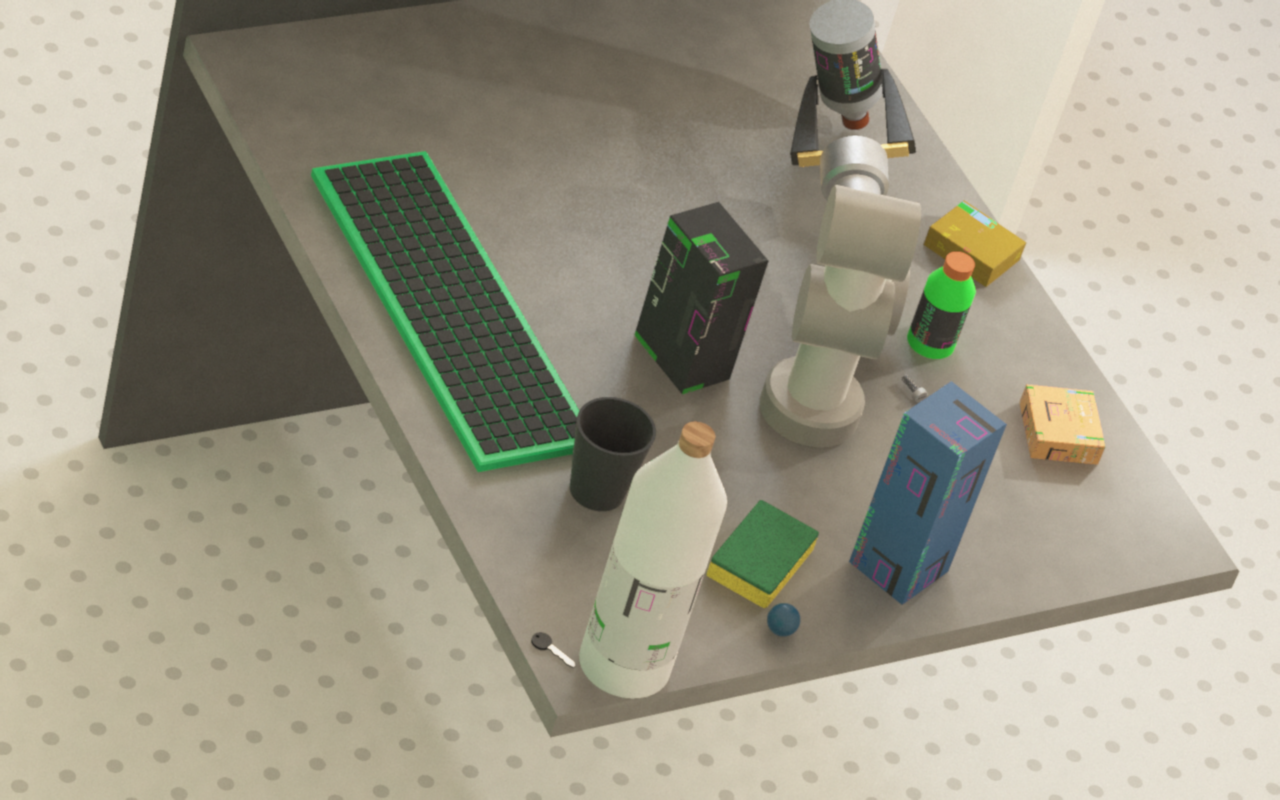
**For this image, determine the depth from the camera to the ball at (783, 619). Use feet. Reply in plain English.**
About 13 feet.

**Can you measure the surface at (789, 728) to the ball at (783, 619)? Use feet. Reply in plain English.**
About 3 feet apart.

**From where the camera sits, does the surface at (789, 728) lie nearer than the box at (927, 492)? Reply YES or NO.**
NO

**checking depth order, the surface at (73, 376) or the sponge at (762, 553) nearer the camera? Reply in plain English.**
The closer one is the sponge at (762, 553).

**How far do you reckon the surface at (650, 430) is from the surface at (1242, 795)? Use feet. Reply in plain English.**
My estimate is 4 feet.

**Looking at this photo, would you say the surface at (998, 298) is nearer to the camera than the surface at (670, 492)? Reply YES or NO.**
NO

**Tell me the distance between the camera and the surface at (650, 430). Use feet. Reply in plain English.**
That's 13 feet.

